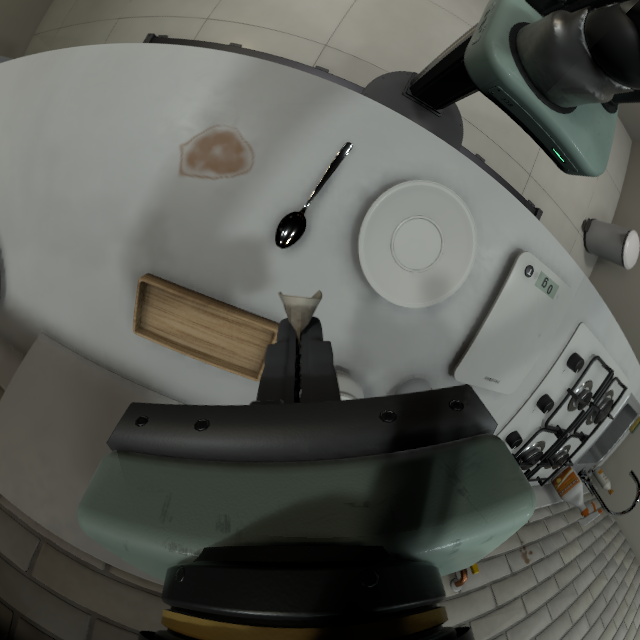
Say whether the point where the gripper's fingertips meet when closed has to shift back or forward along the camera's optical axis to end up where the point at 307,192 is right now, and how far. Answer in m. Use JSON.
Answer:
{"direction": "forward", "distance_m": 0.113}

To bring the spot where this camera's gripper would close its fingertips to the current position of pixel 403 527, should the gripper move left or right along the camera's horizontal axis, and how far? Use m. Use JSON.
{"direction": "right", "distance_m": 0.027}

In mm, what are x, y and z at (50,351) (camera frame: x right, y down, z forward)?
(-470, 55, 318)

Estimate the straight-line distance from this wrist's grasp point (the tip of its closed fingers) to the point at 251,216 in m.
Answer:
0.18

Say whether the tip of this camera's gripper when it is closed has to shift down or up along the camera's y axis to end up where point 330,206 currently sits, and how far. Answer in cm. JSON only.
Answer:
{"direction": "up", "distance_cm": 13.1}

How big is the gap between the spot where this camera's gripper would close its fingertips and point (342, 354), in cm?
21.1

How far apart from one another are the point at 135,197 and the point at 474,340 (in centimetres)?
48.4

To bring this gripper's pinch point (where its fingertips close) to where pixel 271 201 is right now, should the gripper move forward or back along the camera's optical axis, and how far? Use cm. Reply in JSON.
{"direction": "forward", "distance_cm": 11.5}

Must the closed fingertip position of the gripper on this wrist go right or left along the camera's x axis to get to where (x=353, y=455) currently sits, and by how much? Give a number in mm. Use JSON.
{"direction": "right", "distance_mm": 19}

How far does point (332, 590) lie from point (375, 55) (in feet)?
4.78

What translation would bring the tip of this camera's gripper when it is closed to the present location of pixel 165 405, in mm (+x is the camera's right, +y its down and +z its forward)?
(-37, 19, -90)

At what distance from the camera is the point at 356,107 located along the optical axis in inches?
9.27

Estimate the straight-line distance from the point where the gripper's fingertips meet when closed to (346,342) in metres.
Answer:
0.20

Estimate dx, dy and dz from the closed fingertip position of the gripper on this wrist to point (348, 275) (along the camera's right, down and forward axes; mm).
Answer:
(45, -59, 157)

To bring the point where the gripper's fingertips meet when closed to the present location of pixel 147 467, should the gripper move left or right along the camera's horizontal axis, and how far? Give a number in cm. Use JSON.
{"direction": "left", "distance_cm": 3.1}

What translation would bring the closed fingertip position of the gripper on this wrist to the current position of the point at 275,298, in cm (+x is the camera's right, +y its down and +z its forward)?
(-4.2, -3.3, 16.5)

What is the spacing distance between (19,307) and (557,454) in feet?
4.70

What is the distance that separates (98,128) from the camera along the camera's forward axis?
0.21m

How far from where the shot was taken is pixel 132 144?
0.23 meters

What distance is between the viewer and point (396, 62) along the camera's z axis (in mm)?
821
